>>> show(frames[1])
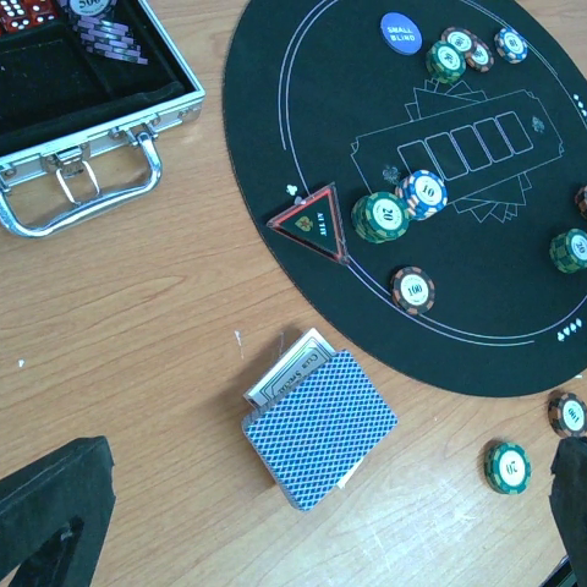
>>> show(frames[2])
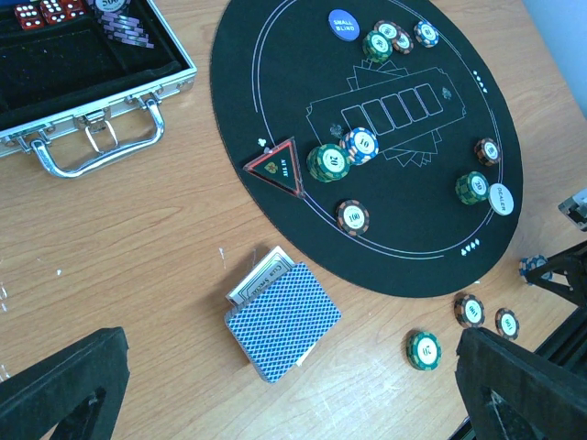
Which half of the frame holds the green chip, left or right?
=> Right.
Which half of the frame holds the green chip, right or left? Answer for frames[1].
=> Right.
